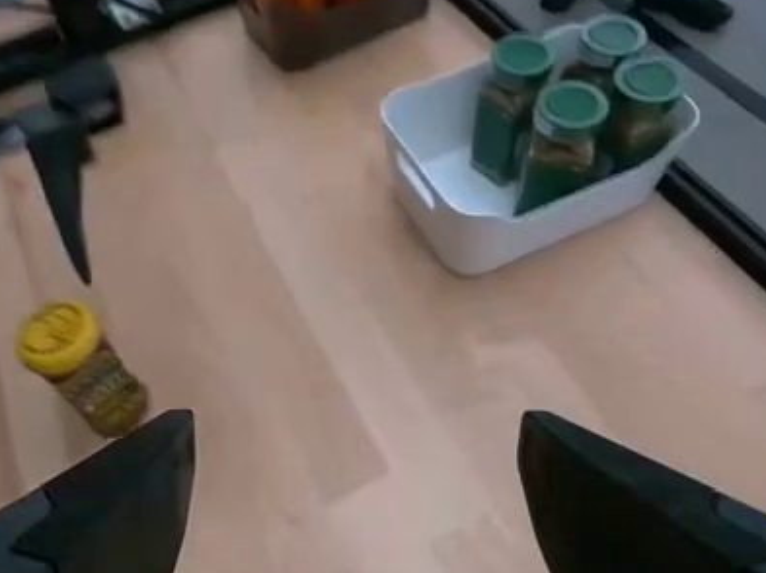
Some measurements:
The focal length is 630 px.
**How far away along the pointing direction is the lid at column 648, row 80 from the gripper fingertips? Measure in meters. Just the number.**
0.349

**Relative to the gripper's current aim, how far over and up or down is the lid at column 648, row 80? Measure in meters. Just the number. Positive means right and up.**
0.222, 0.061

**What's the horizontal offset of the tray at column 425, row 186 from the tool tip in this view? Measure in meters. Just the number. Use signs: + is right.**
0.081

**Project the fingertip-to-tray at column 425, row 186 vector onto the approach axis: how long is it? Measure in meters. Just the number.**
0.358

**Hey, is the yellow-lidded spice jar at column 67, row 351 within 0.5 meters of your fingertips right now? Write 1 for yes and 0 for no.**
1

